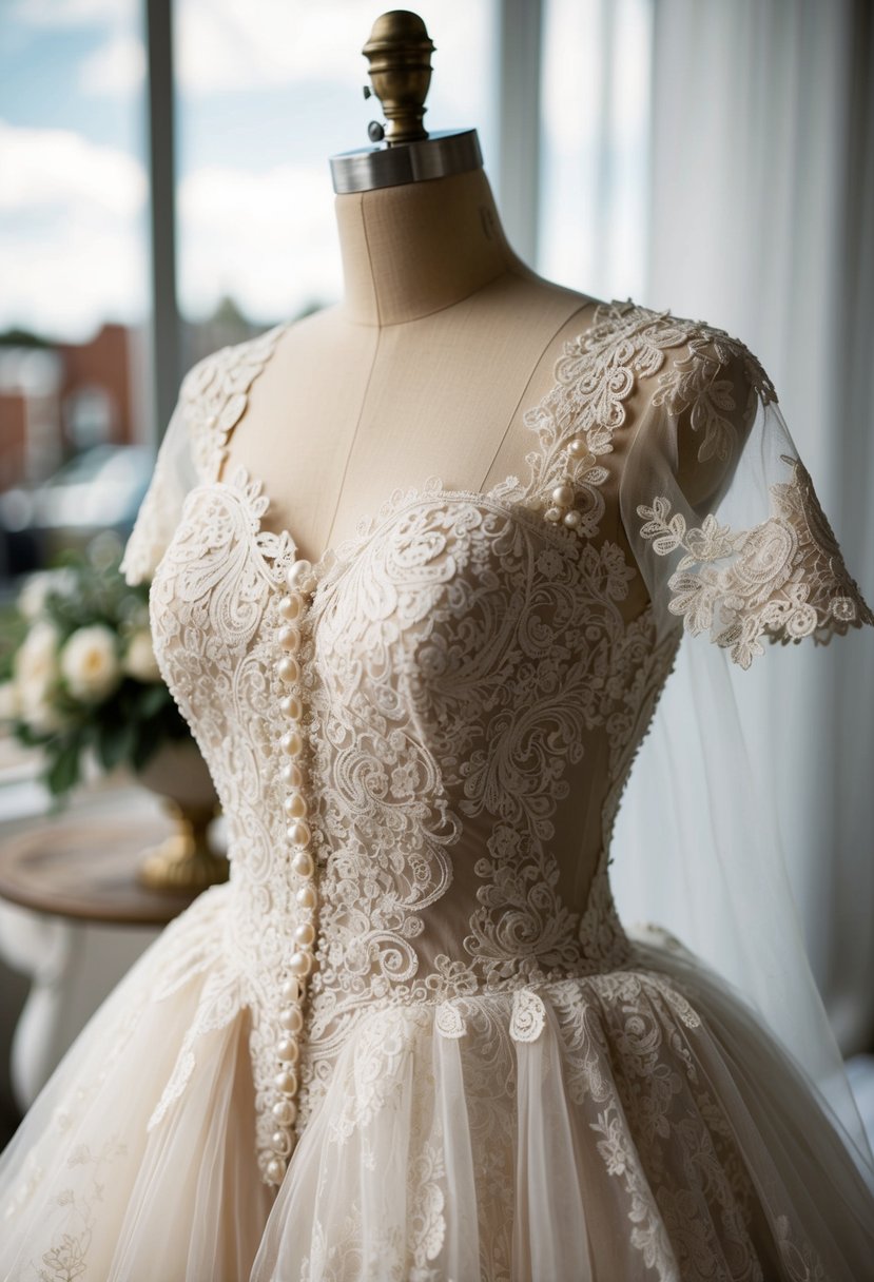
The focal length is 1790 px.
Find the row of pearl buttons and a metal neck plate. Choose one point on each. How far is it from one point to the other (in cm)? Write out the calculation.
Row of pearl buttons: pixel (300, 867), depth ≈ 110.9 cm
Metal neck plate: pixel (406, 161), depth ≈ 116.5 cm
Gap across the image ≈ 45.7 cm
Depth gap = 116.5 - 110.9 = 5.6 cm
Distance = √(gap across the image² + depth gap²) = √(45.7² + 5.6²) = 46.0 cm
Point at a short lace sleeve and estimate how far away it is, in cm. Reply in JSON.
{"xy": [731, 509], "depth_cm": 112.4}
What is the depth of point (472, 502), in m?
1.07
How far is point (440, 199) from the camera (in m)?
1.18
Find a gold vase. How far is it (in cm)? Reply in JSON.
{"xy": [190, 819], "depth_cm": 168.1}
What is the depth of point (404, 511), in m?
1.09
